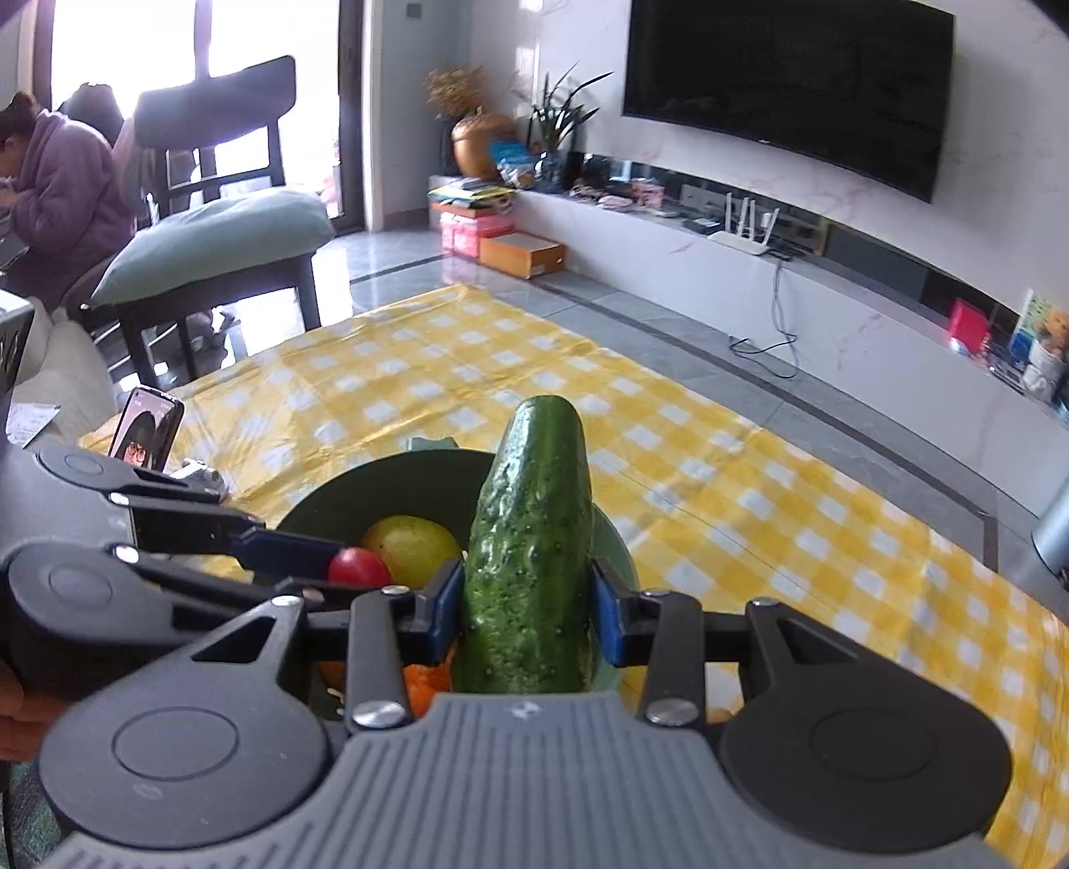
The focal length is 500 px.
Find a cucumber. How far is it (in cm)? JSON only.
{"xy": [525, 638], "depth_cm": 10.9}
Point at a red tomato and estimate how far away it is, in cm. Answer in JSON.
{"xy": [361, 568], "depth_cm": 19.4}
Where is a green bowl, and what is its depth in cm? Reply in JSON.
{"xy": [435, 484], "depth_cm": 31.7}
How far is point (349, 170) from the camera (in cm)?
234.3
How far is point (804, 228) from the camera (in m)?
1.49
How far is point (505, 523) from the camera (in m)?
0.13
